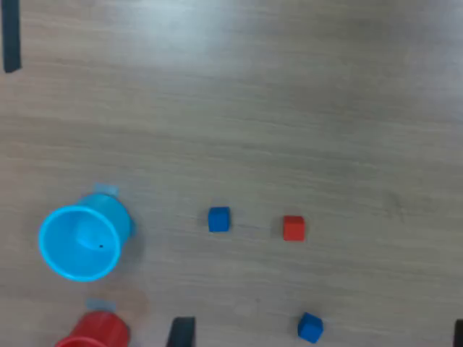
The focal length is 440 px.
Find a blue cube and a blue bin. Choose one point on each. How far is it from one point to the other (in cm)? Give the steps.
Blue cube: pixel (311, 324), depth ~ 60.0 cm
Blue bin: pixel (82, 236), depth ~ 60.8 cm
Gap in the image plane ~ 33.2 cm
Depth gap = 60.8 - 60.0 = 0.8 cm
Straight-line distance = sqrt(gap in the image plane**2 + depth gap**2) = sqrt(33.2**2 + 0.8**2) = 33.2 cm
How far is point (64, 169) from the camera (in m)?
0.59
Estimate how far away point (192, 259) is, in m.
0.61
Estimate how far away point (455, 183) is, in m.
0.56
